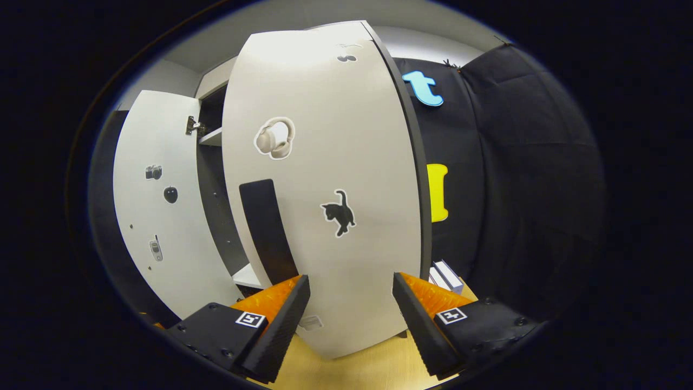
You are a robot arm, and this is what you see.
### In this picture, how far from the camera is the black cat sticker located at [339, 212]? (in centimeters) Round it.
24

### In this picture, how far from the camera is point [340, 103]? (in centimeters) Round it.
22

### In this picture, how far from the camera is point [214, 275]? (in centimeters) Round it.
30

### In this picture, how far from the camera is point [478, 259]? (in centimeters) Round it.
73

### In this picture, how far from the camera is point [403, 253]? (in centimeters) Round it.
26

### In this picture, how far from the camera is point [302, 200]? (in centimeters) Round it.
24

